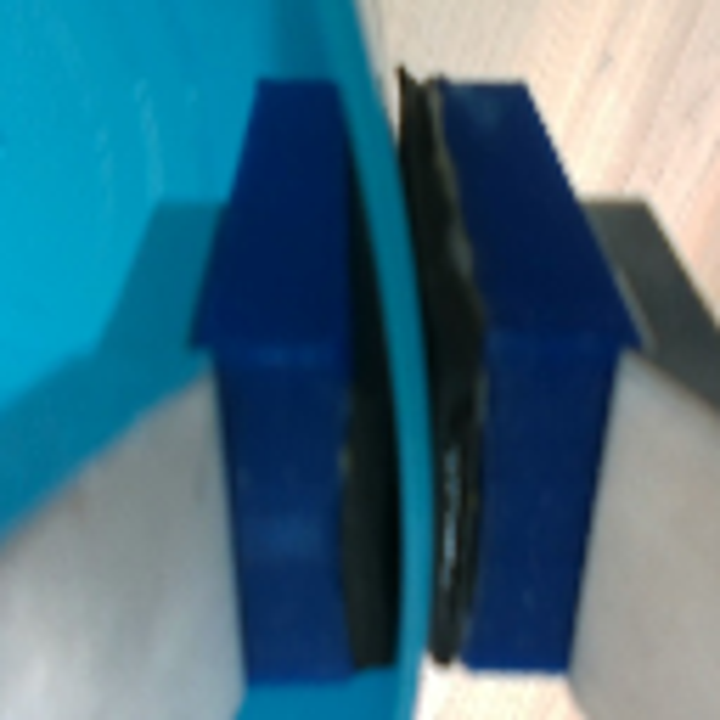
what is distance of the surface at (x=689, y=104) to the camera
Answer in inches.
Answer: Approximately 12.3 inches
Work out how far the surface at (x=638, y=81) is from the camera's viewpoint. Answer in inches.
Answer: Approximately 12.1 inches
how far away is the surface at (x=475, y=36) from the camera in this shot
Answer in inches.
Answer: Approximately 11.8 inches
Camera-to-surface at (x=638, y=143) range? Answer in inches.
Answer: Approximately 12.4 inches
What depth does the camera see the surface at (x=576, y=42) at? Answer in inches.
Answer: Approximately 11.9 inches
distance from camera to the surface at (x=396, y=36)? Answer in inches.
Answer: Approximately 11.6 inches
